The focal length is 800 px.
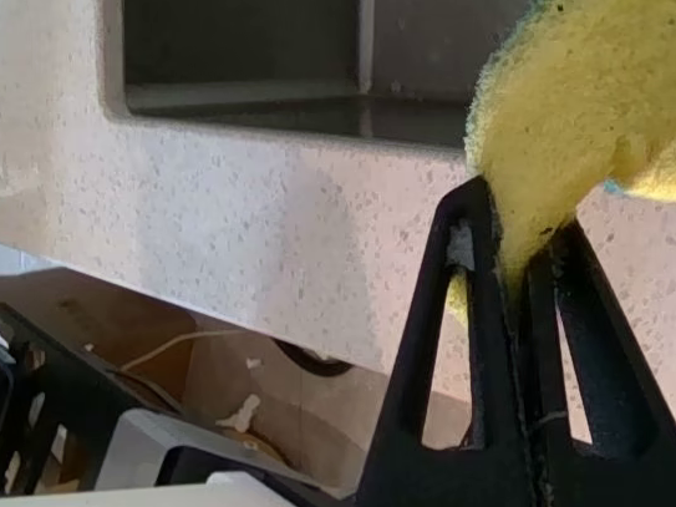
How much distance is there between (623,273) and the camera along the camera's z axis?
0.292 meters

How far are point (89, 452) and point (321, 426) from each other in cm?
106.3

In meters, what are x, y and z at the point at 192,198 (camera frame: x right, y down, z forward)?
(-0.078, -0.031, 0.451)

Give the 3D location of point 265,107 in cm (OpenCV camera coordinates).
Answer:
(-4.8, -10.2, 56.1)

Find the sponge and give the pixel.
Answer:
(655, 30)

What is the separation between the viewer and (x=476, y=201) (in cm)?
11.7

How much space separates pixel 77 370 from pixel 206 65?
0.779 ft

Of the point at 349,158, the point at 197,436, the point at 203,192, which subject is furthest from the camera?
the point at 197,436

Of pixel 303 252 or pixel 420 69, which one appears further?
pixel 420 69

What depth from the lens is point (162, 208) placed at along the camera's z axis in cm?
46.9

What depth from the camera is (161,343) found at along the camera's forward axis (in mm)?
1633

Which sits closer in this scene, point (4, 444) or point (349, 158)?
point (349, 158)

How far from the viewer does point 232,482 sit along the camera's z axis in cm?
48.5

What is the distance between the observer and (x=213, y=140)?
0.433 meters

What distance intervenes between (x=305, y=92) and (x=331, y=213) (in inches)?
9.20

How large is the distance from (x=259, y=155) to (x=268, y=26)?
18.7 centimetres

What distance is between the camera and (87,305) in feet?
5.085

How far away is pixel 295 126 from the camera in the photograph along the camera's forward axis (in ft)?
1.432
